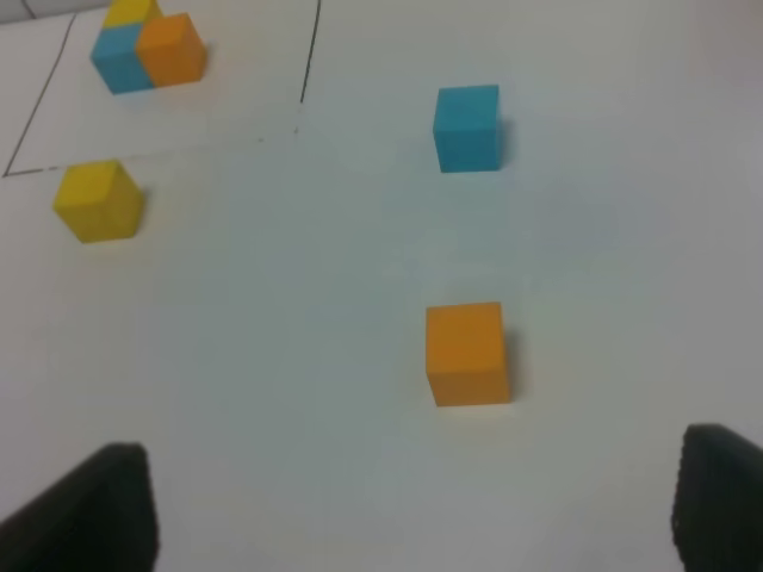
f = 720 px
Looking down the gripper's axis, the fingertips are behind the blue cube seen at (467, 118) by 36.7 centimetres.
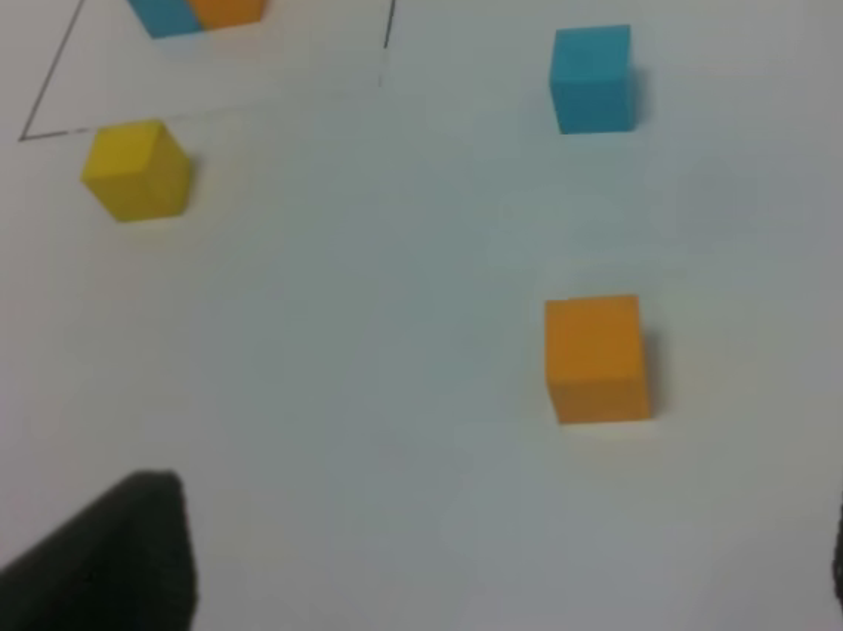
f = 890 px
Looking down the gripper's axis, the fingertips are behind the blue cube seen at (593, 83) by 36.1 centimetres.
